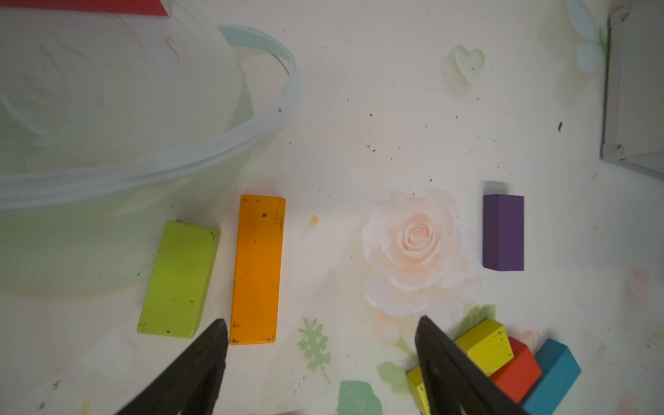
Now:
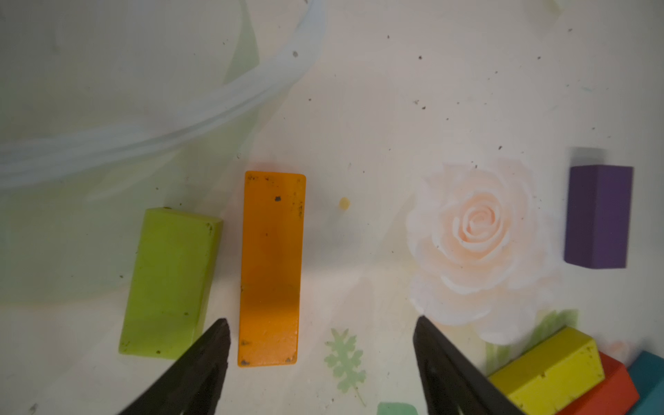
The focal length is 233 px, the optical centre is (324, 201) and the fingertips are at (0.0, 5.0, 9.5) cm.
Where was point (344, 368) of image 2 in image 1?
[313, 351]
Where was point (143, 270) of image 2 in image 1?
[161, 266]
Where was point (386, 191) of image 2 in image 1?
[346, 211]
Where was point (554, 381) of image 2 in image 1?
[474, 358]
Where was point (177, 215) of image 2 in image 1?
[188, 226]
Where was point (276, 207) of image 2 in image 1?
[263, 221]
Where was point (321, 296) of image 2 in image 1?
[296, 291]
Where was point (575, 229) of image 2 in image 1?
[487, 241]
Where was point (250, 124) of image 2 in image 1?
[245, 160]
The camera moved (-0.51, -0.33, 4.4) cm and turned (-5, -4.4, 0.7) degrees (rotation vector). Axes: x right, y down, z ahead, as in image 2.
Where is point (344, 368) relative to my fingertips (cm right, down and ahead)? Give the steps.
Match in image 1: (313, 351)
Lens distortion: small
Corrected for the turn = (313, 351) rotated by (5, 4.4, -0.7) degrees = (333, 324)
Parallax in y = 324 - 368 = -44 px
Pixels from centre = 324 - 201 = 123 px
Depth = (focal length × move down - pixels from centre × move ahead) / parallax = (233 × (-0.33) - 123 × 4.4) / (-44) = (-76.89 - 541.2) / (-44) = -618.09 / (-44) = 14.0 cm
Right of the camera ≈ 1.2 cm
Down from the camera ≈ 9.5 cm
Offset = (right, down, depth) - fingertips = (1.2, 9.5, 14.0) - (0.0, 5.0, 9.5) = (1.2, 4.5, 4.5) cm
Would closing now pinch that exact spot? no
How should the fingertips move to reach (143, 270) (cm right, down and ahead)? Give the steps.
Match in image 1: (161, 266)
Lens distortion: small
Corrected for the turn = (161, 266) rotated by (5, 4.4, -0.7) degrees = (190, 244)
Parallax in x = 190 - 143 = 47 px
Pixels from centre = 190 - 324 = -134 px
Depth = (focal length × move right - pixels from centre × move ahead) / parallax = (233 × (-0.51) - (-134) × 4.4) / 47 = (-118.83 - (-589.6)) / 47 = 470.77 / 47 = 10.0 cm
Right of the camera ≈ -7.8 cm
Down from the camera ≈ 2.8 cm
Offset = (right, down, depth) - fingertips = (-7.8, 2.8, 10.0) - (0.0, 5.0, 9.5) = (-7.8, -2.2, 0.5) cm
Would closing now pinch that exact spot? no
